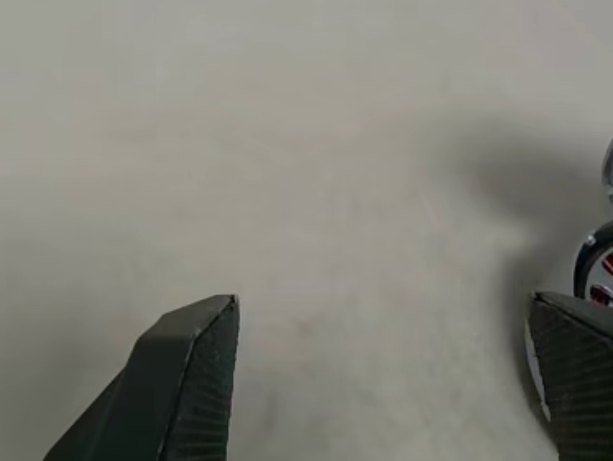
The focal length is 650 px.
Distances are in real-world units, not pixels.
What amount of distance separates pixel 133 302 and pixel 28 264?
28mm

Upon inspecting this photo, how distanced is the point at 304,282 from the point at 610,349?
0.111 metres

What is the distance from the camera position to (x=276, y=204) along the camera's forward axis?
0.648ft

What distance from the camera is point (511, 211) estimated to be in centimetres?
22.2

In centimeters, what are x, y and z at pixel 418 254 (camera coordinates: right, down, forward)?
(3.4, 0.7, 19.9)

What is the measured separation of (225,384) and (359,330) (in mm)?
78

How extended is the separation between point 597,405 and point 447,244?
127mm

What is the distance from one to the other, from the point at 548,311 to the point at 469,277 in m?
0.099

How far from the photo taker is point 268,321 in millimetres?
171

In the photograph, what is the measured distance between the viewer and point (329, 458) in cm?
15.3

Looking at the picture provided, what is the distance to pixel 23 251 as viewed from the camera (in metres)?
0.167

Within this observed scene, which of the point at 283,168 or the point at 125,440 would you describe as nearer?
the point at 125,440

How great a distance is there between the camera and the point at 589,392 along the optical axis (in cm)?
8.3

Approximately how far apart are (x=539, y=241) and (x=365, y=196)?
0.201 feet

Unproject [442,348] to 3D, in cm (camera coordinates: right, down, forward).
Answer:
(3.8, 3.3, 18.1)

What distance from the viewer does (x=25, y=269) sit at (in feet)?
0.538

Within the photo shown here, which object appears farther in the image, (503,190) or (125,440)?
(503,190)

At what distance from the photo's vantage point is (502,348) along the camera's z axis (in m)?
0.187

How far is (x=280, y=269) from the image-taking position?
0.182 metres

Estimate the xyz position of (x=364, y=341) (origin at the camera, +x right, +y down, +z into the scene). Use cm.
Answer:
(1.6, 3.0, 17.4)
